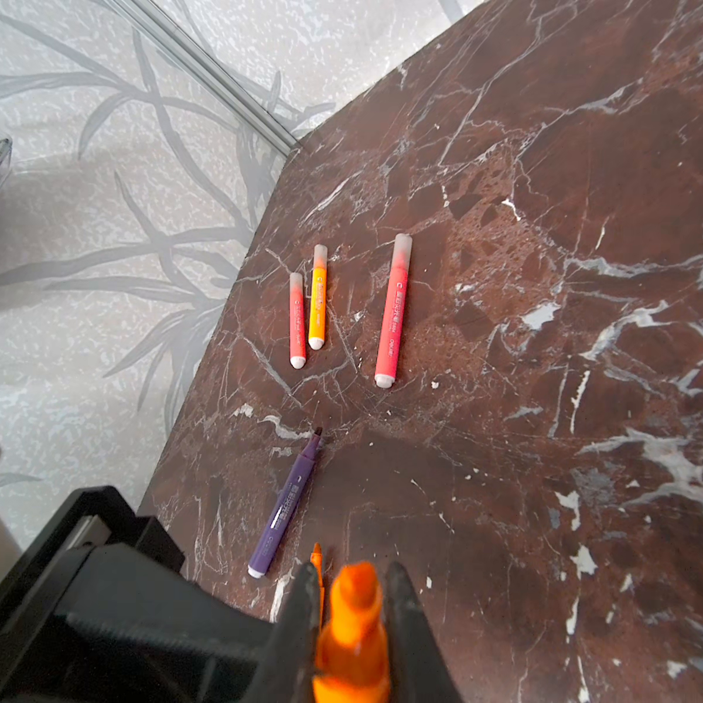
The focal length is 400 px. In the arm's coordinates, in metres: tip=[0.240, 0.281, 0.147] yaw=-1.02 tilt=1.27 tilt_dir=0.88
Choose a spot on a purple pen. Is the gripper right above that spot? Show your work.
Purple pen: pixel (304, 464)
Where the gripper would land: (572, 624)
Gap right in the image: about -0.173 m
Gap up in the image: about 0.118 m
Image right, in the arm's axes = (cos(yaw), sin(yaw)) = (cos(-1.02), sin(-1.02)) = (0.523, -0.852)
Image up, in the arm's axes = (-sin(yaw), cos(yaw)) = (0.852, 0.523)
Move = gap right * image right + gap up * image up = -0.173 * (0.523, -0.852) + 0.118 * (0.852, 0.523) = (0.010, 0.209) m
Goal = tip + move = (0.240, 0.281) + (0.010, 0.209) = (0.250, 0.490) m
Length of the move = sqrt(0.010^2 + 0.209^2) = 0.209 m
Lined up (within 0.02 m)? 0.209 >= 0.02, so no
